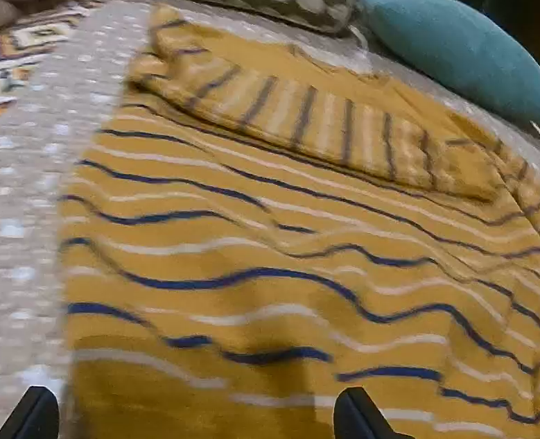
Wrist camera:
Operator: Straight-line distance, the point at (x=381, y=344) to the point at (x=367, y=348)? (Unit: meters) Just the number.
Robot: 0.008
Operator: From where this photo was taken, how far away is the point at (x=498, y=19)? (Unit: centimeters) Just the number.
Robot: 283.9
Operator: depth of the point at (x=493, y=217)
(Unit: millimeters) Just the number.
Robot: 365
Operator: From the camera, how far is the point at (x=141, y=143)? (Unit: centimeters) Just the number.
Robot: 28.3
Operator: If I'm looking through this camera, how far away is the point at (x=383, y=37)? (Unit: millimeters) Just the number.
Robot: 665
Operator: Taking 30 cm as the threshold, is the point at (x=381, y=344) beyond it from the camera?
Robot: No.
